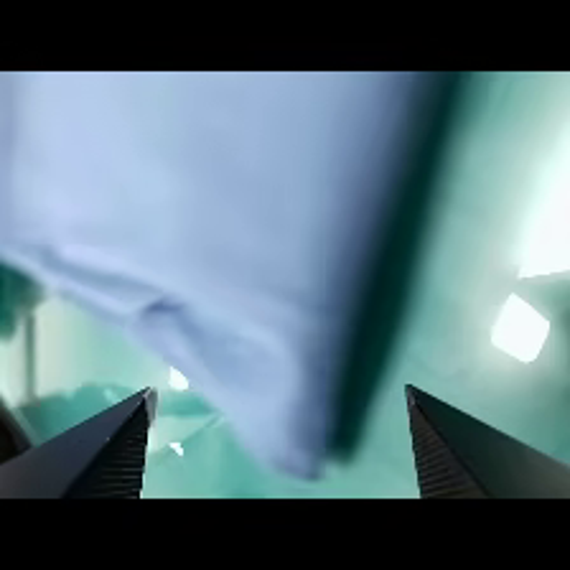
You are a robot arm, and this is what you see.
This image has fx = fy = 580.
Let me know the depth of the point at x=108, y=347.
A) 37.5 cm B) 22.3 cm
A)
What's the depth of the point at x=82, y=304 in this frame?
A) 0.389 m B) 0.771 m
A)
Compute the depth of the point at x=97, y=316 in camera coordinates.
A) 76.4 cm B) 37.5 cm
B)
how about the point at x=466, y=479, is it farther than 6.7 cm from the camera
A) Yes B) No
A)
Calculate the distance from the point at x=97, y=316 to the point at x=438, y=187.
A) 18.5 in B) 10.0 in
B)
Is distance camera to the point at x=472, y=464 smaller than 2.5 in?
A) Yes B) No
B)
